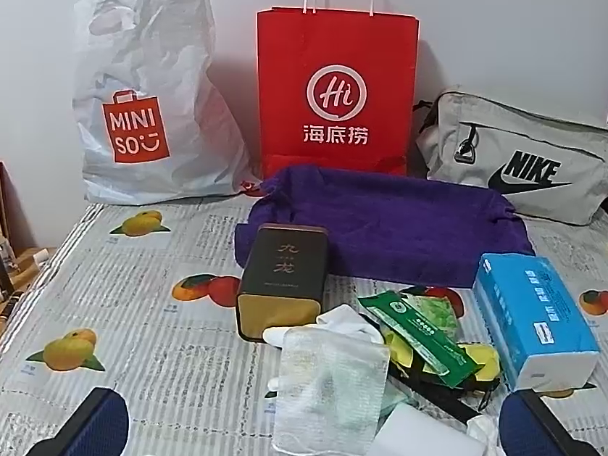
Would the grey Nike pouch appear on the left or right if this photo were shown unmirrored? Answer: right
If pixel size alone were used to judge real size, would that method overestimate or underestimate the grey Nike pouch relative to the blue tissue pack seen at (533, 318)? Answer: underestimate
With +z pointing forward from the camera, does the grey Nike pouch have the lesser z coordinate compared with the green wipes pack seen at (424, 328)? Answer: no
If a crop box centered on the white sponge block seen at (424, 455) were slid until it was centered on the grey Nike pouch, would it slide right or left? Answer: right
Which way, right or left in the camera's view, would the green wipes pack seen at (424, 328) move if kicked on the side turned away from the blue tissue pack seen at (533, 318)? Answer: right
